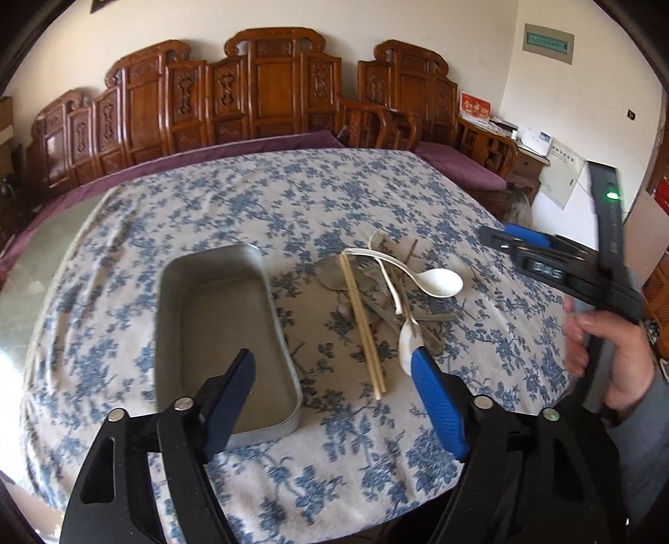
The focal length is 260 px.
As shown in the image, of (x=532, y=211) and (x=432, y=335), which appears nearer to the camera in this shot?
(x=432, y=335)

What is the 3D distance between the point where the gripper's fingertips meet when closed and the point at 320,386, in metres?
0.126

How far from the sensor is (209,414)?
70 mm

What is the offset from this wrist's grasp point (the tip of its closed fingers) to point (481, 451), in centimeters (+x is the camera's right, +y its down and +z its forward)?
(4.2, 1.3, -7.8)

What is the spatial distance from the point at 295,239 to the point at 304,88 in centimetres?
114.9

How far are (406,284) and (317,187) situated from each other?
299mm

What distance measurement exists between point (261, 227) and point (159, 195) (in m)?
0.319

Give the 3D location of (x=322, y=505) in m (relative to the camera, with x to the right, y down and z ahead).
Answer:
(-0.010, 0.187, 0.158)

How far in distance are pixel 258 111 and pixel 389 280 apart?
4.033 feet

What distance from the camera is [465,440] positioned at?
0.063 meters

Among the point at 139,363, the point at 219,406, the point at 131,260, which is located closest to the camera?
the point at 219,406

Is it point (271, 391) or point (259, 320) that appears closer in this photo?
point (271, 391)

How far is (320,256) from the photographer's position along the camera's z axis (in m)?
0.366

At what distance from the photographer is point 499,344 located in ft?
0.929

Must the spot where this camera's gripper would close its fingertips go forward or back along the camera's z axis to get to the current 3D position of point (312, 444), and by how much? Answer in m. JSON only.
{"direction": "forward", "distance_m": 0.068}

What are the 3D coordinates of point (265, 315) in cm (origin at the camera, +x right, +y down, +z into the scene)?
(-7.9, 3.5, 28.8)

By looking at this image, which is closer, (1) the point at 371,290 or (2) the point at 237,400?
(2) the point at 237,400

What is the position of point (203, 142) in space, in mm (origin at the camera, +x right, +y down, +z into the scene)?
(-667, -731, 1046)

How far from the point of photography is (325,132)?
1184 mm

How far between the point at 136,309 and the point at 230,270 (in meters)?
0.148

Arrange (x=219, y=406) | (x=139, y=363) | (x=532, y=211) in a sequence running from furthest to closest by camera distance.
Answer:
(x=532, y=211) > (x=139, y=363) > (x=219, y=406)

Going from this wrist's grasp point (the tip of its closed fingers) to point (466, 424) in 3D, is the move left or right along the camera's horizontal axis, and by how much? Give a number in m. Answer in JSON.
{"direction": "right", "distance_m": 0.044}

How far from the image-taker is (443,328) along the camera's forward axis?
0.298 metres

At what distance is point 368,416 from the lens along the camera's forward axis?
22.0 cm

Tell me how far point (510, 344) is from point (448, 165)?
974mm

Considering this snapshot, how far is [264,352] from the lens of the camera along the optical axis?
0.843ft

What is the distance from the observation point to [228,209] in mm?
438
